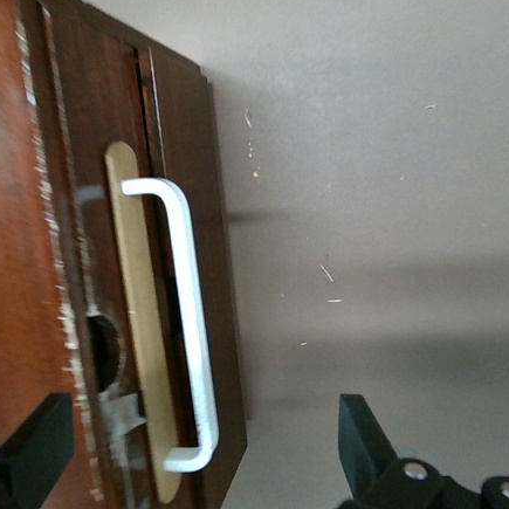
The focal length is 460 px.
What do the fingertips have to move, sideways, up/down and forward/back, to reach the white handle at (183,459) in centimeters? Return JSON. Count left and up and forward as positive. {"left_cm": 2, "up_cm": -6, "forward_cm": 7}
